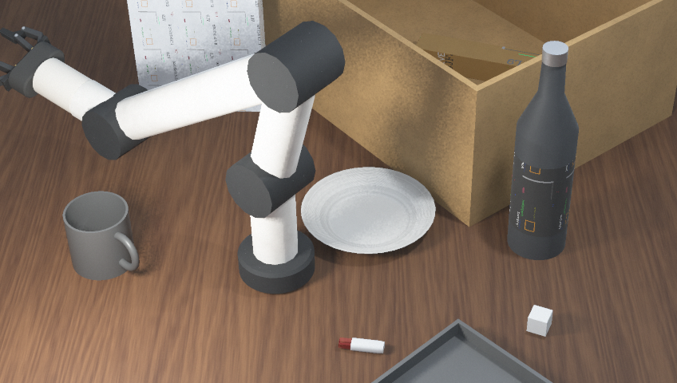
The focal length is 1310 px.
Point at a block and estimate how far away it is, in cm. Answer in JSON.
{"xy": [540, 320], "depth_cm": 157.3}
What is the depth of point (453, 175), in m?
1.725
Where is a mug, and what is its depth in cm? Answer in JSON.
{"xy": [104, 245], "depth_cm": 164.3}
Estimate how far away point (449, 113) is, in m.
1.672
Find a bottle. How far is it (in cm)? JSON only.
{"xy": [544, 163], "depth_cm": 159.1}
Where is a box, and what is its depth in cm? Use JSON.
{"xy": [473, 56], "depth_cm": 198.7}
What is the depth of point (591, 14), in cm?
196.6
